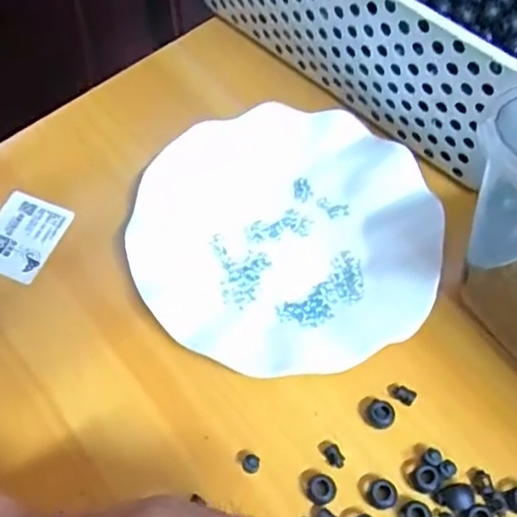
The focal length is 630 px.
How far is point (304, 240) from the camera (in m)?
0.373
